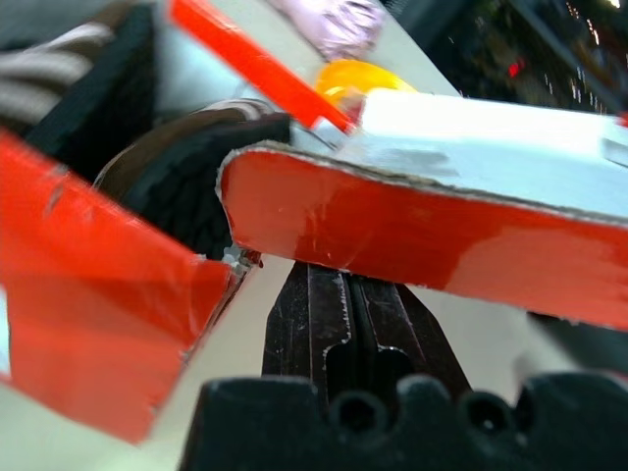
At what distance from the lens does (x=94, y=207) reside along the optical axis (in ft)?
0.254

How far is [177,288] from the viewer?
81 mm

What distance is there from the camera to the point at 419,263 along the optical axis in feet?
0.229

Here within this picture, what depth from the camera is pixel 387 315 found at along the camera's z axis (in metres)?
0.065

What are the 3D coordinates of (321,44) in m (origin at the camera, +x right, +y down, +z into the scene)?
(0.013, -0.203, 0.413)

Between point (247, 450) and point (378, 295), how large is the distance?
33mm

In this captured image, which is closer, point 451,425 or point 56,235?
point 451,425

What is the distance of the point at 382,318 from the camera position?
0.213 feet

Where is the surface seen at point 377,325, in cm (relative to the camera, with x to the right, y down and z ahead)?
(1.1, 1.5, 6.4)

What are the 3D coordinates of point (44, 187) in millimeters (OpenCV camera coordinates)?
(-53, -9, 77)

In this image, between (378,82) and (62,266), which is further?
(378,82)

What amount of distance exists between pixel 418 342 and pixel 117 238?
0.062 m

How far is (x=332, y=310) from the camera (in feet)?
0.215

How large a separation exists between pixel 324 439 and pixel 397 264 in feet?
0.107

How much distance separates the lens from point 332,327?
62 mm

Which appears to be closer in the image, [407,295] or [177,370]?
[407,295]

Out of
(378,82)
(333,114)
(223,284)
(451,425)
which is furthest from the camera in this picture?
(378,82)

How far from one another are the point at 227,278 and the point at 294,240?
0.050 feet

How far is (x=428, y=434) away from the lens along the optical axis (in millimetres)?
52

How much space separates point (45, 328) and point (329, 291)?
3.07 inches

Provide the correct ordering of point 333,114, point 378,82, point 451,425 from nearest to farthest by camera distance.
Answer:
point 451,425, point 333,114, point 378,82

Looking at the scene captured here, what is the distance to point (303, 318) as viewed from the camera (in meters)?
0.065

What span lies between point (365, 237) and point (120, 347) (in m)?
0.069
